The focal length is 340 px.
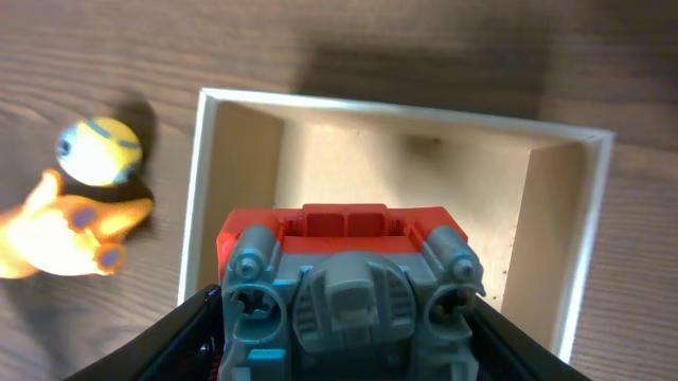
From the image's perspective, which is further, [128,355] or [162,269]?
[162,269]

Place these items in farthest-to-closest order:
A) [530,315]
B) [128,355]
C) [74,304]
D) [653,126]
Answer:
[74,304] > [653,126] > [530,315] > [128,355]

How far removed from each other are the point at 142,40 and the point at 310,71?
6.70 inches

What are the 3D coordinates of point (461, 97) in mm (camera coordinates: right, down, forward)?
(89, -65, 243)

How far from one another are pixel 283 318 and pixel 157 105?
0.30 m

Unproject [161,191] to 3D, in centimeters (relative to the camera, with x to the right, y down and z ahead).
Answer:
(-16.0, 0.2, 31.4)

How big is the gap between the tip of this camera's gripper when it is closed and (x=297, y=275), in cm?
2.6

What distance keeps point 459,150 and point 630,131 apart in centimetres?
10.4

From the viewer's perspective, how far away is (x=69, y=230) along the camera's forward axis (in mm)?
268

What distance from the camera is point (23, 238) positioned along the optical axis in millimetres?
277

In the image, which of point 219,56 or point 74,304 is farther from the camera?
point 74,304

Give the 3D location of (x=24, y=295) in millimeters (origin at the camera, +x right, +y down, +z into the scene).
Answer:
(-335, 115, 366)

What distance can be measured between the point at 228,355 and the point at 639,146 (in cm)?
26.5

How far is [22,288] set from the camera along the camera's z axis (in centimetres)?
36.7

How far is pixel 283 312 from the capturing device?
7.4cm

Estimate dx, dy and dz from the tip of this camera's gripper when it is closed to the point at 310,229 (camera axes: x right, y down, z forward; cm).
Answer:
(-0.7, -2.3, 0.3)

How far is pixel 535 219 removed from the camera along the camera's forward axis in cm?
20.4

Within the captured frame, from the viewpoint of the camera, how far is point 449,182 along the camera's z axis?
246 mm

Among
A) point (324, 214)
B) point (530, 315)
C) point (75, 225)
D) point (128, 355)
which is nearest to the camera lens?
point (128, 355)

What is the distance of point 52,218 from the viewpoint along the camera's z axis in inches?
10.51

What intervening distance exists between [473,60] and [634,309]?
0.19 m

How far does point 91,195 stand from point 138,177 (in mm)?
60

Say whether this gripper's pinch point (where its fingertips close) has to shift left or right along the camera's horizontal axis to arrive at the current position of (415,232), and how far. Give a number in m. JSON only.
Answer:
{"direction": "right", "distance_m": 0.021}

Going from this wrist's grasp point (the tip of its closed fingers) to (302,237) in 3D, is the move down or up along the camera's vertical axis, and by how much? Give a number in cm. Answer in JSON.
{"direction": "up", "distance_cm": 2.2}

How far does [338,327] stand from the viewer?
2.87 inches

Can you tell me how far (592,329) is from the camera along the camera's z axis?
8.87 inches

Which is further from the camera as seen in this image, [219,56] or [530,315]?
[219,56]
